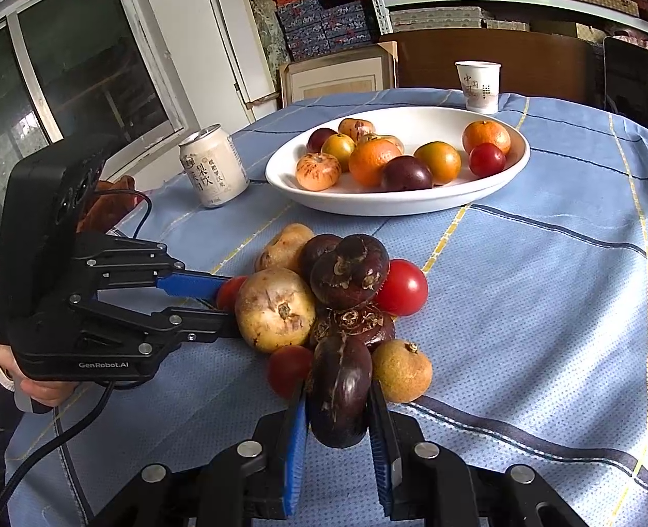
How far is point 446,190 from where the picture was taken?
19.3 cm

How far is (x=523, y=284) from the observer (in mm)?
166

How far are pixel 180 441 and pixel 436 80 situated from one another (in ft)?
4.689

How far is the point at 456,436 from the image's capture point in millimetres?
114

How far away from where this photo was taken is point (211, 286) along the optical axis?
0.683ft

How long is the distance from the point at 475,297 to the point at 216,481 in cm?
16.3

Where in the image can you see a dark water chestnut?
[340, 394]

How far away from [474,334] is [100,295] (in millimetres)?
375

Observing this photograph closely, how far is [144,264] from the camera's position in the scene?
190mm

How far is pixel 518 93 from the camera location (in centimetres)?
94.1

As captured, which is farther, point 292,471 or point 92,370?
point 92,370

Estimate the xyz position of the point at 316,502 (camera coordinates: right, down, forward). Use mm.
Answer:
(-4, 98, 105)

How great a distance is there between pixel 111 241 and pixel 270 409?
165 millimetres

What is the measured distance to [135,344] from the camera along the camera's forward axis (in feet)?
0.436

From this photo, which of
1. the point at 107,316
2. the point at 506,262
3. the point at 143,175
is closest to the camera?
the point at 107,316

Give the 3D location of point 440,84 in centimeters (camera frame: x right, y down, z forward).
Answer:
(46.7, -77.2, 112.8)

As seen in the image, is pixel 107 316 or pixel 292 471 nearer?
pixel 292 471

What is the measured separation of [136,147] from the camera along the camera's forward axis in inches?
47.99
